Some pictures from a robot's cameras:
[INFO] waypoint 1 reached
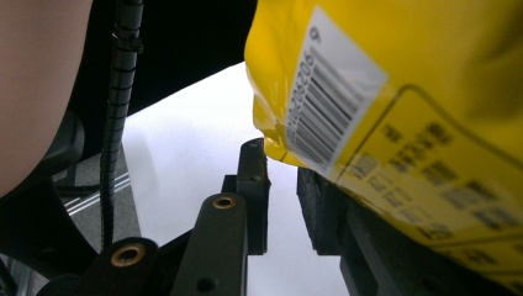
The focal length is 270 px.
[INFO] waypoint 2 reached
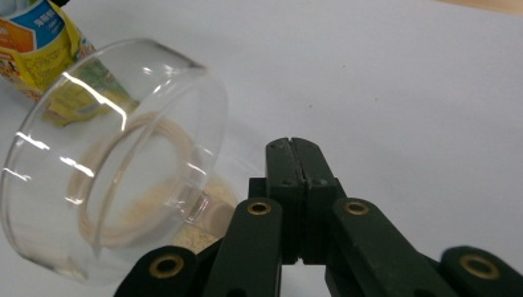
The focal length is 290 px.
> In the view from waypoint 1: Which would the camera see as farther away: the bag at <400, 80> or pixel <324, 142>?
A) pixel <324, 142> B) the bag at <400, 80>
A) pixel <324, 142>
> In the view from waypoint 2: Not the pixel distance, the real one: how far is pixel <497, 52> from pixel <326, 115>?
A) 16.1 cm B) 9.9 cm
A) 16.1 cm
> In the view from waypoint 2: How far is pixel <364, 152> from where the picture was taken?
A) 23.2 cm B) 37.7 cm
A) 23.2 cm
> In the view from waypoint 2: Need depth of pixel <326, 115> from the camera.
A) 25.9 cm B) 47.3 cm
A) 25.9 cm
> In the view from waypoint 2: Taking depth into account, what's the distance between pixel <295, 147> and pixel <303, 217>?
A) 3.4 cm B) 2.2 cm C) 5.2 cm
A) 3.4 cm
